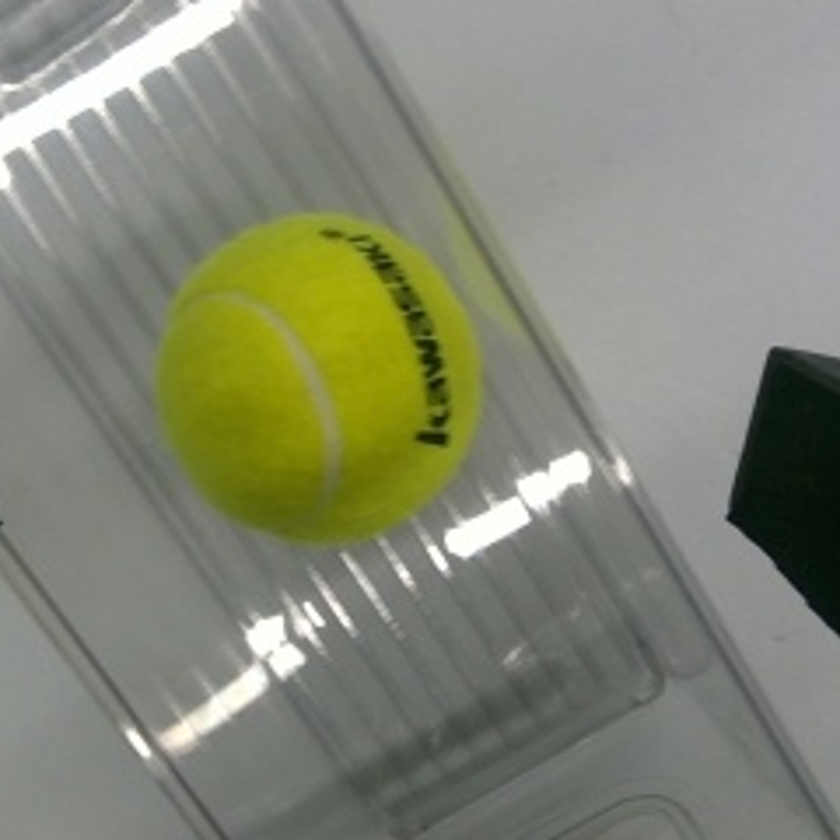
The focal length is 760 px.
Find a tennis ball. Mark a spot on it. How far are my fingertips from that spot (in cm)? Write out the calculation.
Where the fingertips would meet: pixel (363, 387), depth ≈ 10.8 cm
Tennis ball: pixel (316, 376), depth ≈ 12.8 cm
Forward = object depth − fingertip depth = 12.8 − 10.8 = 2.0 cm
Right of the fingertips ≈ -0.7 cm
Down from the fingertips ≈ -0.3 cm
Straight-line distance = √(forward² + right² + down²) = √(2.0² + (-0.7)² + (-0.3)²) = 2.1 cm
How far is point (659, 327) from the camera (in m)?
0.195
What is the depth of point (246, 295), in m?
0.132
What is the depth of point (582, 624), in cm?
20.8
